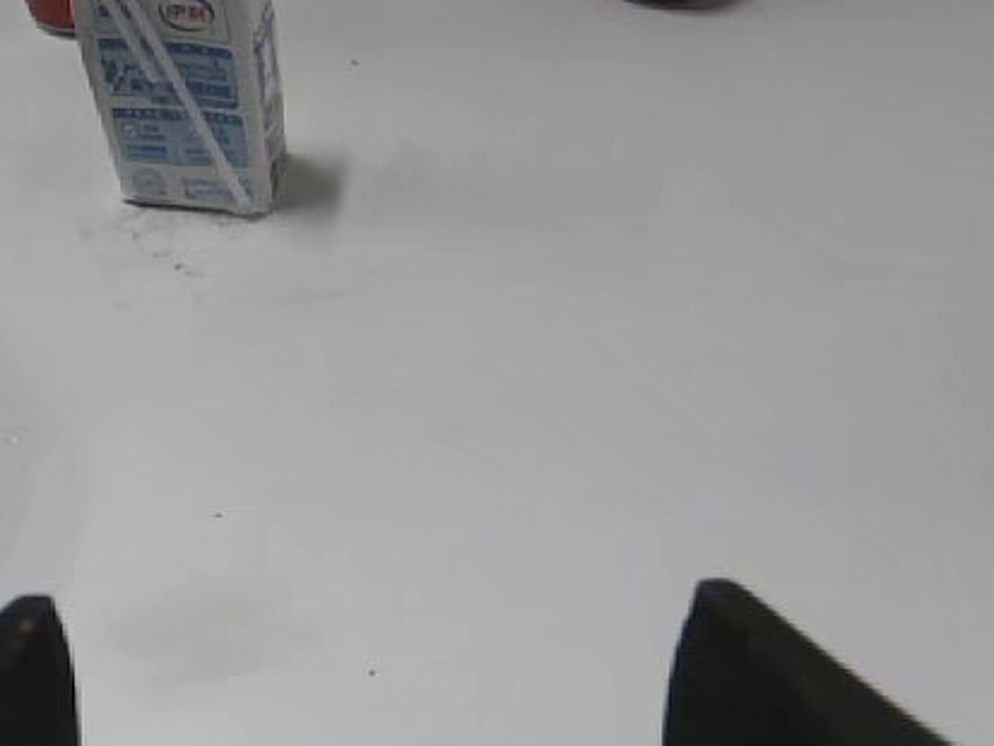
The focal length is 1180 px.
TCP lateral offset to the milk at (179, 68) ... left by 0.063 meters
fingertip plane to the milk at (179, 68) ... 0.336 meters
